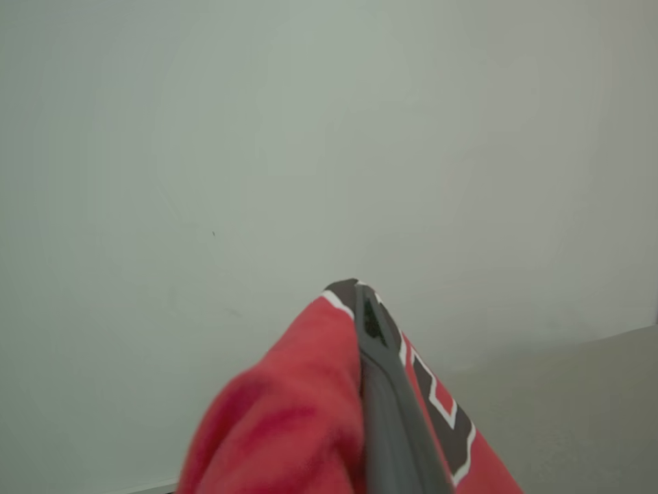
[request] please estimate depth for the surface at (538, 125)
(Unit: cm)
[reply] 76.3 centimetres
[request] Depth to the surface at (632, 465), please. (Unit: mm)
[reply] 309 millimetres
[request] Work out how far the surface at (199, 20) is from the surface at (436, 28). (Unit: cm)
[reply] 45.2 centimetres
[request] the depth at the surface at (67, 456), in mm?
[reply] 634 millimetres
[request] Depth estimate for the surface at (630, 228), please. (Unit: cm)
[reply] 92.5 centimetres
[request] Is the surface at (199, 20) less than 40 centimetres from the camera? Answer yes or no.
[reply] no
